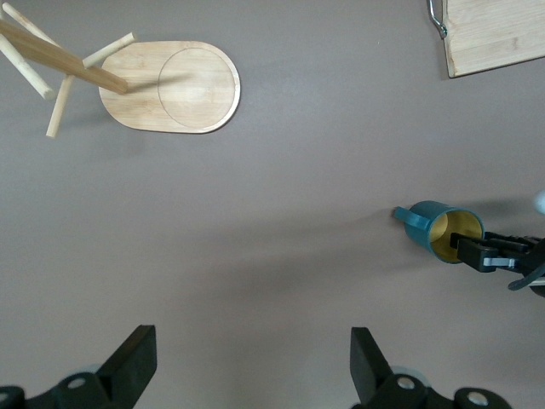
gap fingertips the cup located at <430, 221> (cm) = 37.9
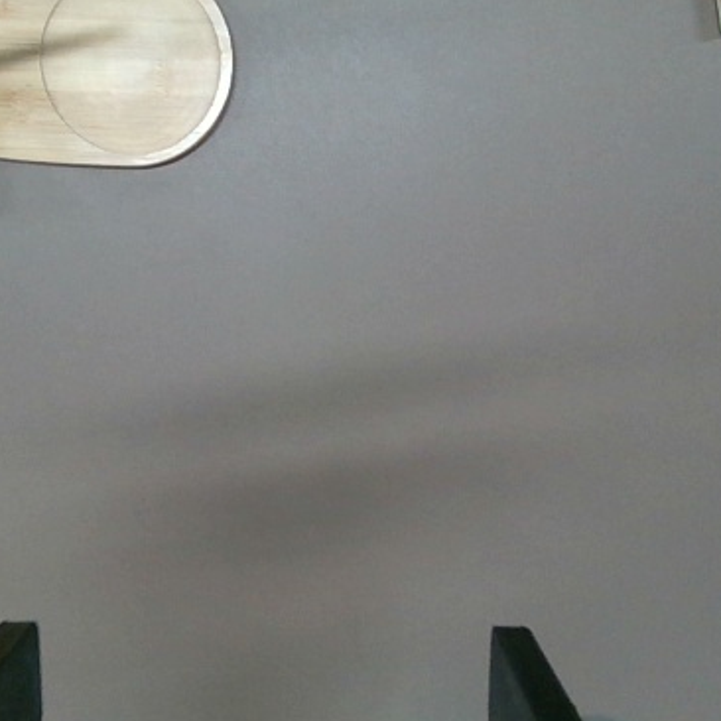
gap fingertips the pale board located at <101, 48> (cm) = 44.8
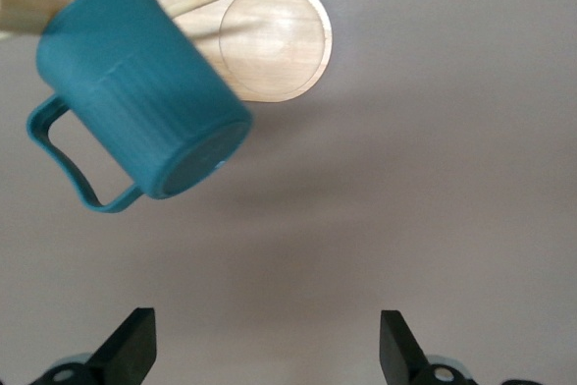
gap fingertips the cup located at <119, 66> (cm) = 13.9
